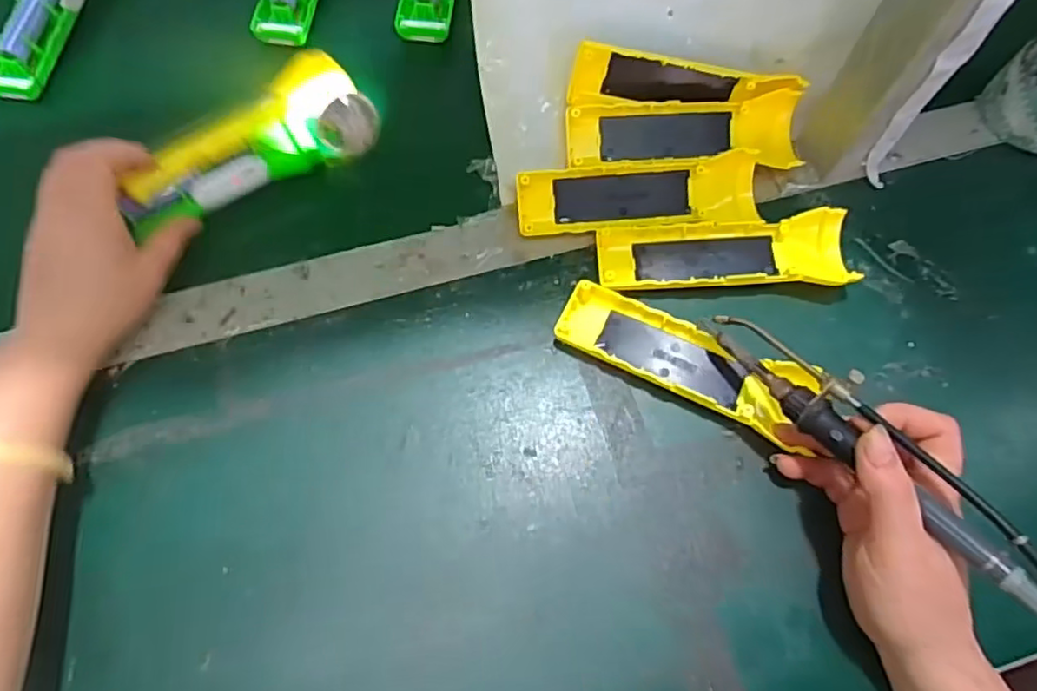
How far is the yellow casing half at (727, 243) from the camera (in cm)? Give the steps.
Edges: (596, 253), (840, 246)
Physical span ≈ 16.1 cm
Apparent span = sqrt((840 - 596)^2 + (253 - 246)^2) = 244 px
Focal length ≈ 650 px
Distance from the camera = focal length * physical span / apparent span = 650 * 16.1 / 244 = 42.9 cm
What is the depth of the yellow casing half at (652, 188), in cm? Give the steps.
Edges: (515, 202), (753, 185)
Physical span ≈ 16.2 cm
Apparent span = sqrt((753 - 515)^2 + (202 - 185)^2) = 239 px
Distance from the camera = focal length * physical span / apparent span = 650 * 16.2 / 239 = 44.1 cm
